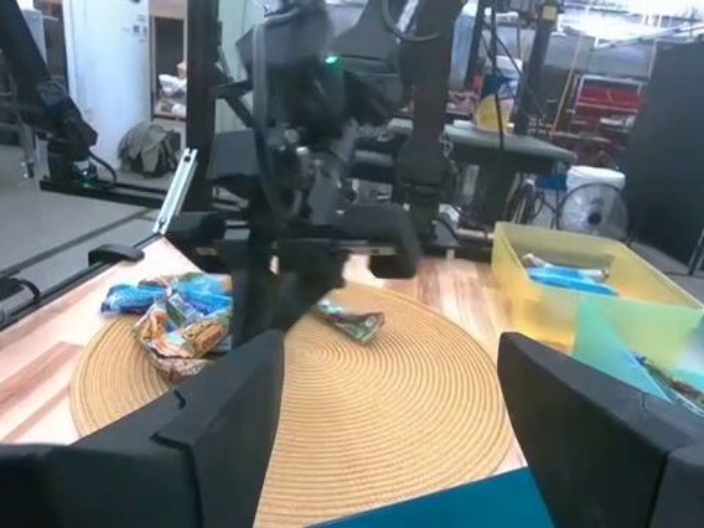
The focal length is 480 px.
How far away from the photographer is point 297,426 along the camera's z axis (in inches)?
13.52

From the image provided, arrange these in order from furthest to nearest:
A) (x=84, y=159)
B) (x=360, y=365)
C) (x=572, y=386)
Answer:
(x=84, y=159) → (x=360, y=365) → (x=572, y=386)

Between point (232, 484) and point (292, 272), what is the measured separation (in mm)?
250

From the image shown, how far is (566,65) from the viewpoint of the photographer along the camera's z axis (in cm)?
456.8

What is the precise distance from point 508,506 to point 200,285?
1.115 feet

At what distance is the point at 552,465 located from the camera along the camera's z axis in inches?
3.30

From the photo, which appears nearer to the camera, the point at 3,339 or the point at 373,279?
the point at 3,339

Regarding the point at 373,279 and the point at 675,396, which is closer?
the point at 675,396

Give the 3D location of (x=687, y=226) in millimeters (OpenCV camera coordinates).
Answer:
(2381, -266, 3380)

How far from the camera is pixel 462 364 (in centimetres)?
45.5

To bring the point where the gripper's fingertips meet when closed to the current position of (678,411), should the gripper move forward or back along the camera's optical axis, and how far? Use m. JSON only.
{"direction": "back", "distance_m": 0.040}

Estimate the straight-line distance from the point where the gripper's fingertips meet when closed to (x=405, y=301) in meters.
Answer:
0.459

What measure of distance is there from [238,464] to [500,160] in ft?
3.523

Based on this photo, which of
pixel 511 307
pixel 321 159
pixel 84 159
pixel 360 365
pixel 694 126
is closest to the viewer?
pixel 321 159

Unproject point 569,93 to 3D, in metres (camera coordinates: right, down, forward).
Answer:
(2.080, -1.632, 4.553)

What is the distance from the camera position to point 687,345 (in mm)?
523

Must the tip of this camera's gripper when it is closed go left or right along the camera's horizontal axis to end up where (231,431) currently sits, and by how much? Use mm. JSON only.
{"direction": "left", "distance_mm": 27}

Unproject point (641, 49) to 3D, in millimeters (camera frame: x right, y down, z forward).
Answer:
(2711, -2012, 4452)

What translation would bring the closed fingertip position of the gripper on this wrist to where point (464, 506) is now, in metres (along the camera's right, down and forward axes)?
(0.044, 0.097, 0.117)

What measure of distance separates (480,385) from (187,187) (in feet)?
1.472

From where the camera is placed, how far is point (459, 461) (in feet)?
1.103

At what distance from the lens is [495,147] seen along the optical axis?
3.443 feet

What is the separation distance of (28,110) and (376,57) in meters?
0.597

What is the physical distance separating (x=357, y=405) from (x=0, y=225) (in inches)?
117.64

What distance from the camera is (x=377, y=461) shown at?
1.062ft

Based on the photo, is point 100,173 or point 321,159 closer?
point 321,159

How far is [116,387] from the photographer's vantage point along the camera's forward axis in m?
0.344
